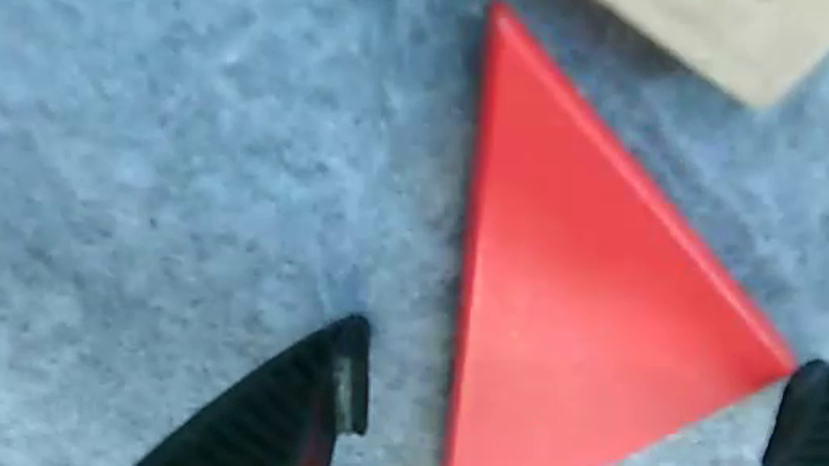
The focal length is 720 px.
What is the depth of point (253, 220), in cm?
10.6
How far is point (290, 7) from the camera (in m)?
0.089
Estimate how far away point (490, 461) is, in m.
0.117
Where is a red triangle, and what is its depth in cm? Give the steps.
Position in the image: (608, 332)
Opposite edges: (464, 273), (751, 302)
Size in the image = √((751 - 464)² + (302 - 273)²) = 288 px
Physical size ≈ 4.0 cm
Depth = focal length × physical size / size in the image = 720 × 4.0 / 288 = 10.0 cm
